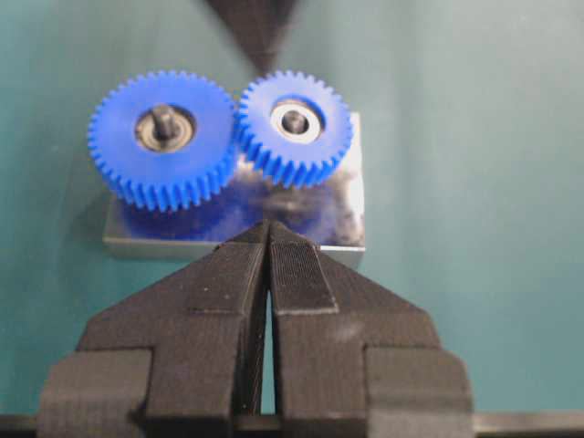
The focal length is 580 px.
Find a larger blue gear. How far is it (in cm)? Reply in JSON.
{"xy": [152, 180], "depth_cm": 25.8}
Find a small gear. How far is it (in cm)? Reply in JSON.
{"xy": [295, 130], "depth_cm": 27.0}
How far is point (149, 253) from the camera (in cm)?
30.2
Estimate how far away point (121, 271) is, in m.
0.31
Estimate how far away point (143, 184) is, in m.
0.26
